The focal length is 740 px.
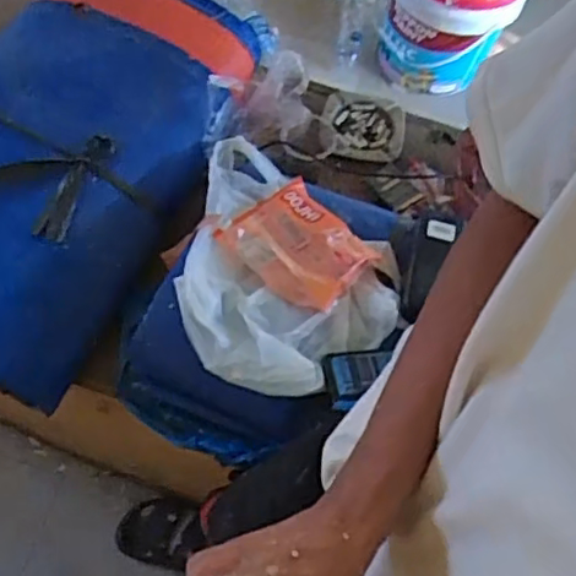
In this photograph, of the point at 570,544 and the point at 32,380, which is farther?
the point at 32,380

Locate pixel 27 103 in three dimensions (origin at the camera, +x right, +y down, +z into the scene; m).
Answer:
(-0.322, -0.228, 0.893)

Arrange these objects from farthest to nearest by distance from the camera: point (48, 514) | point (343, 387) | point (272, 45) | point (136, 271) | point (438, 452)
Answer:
point (272, 45)
point (48, 514)
point (136, 271)
point (343, 387)
point (438, 452)

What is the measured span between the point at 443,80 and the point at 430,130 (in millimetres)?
637

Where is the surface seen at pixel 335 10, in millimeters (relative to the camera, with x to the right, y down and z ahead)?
(110, -661, 1772)

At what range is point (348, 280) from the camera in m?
0.81

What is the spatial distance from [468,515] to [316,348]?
1.453 ft

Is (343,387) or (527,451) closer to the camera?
(527,451)

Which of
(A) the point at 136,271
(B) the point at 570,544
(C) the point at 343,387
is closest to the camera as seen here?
(B) the point at 570,544

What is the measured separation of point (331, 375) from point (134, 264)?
264 millimetres

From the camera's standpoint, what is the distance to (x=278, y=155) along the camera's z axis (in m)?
0.94

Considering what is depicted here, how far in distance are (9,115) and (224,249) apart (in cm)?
33.8

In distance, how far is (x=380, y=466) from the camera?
374mm

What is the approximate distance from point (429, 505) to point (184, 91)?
2.189 feet

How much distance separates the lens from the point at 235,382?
75.7cm

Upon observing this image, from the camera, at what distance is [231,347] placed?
74.3 cm

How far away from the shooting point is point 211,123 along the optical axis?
2.992 feet

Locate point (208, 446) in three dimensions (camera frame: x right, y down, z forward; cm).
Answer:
(-8.9, 17.6, 82.6)

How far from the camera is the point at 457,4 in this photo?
1.47 meters

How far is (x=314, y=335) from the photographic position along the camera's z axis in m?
0.78

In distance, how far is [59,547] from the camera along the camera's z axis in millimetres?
1222

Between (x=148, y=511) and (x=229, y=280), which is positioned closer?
(x=229, y=280)

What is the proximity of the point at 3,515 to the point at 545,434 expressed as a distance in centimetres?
116.0
